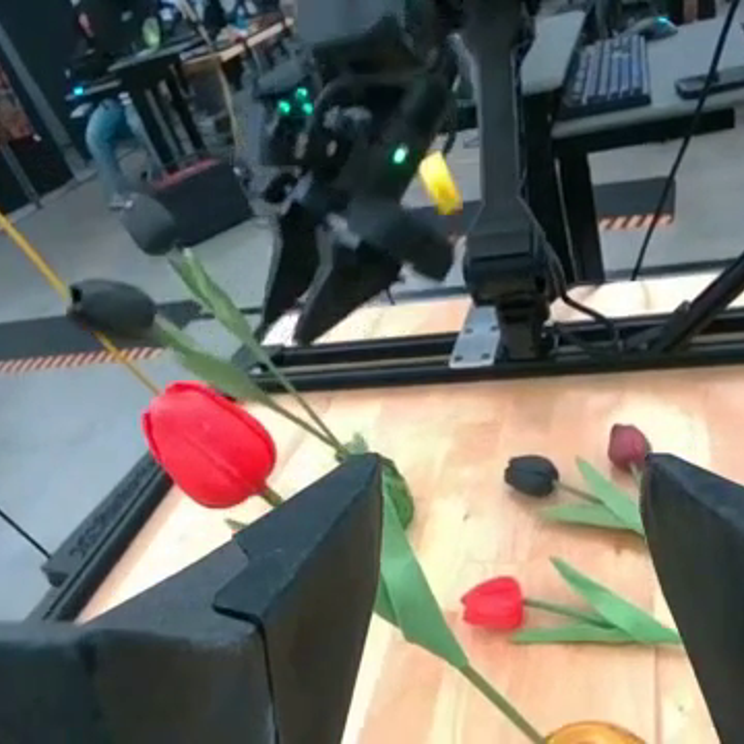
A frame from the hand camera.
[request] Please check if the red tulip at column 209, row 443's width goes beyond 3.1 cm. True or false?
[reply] true
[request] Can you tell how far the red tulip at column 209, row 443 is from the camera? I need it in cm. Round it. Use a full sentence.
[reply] The depth of the red tulip at column 209, row 443 is 22 cm.
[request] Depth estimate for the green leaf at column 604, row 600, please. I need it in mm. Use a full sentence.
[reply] Relative to the camera, the green leaf at column 604, row 600 sits at a depth of 454 mm.
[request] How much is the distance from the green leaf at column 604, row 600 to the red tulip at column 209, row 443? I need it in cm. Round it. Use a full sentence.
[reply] The red tulip at column 209, row 443 lies at a distance from the green leaf at column 604, row 600 of about 32 cm.
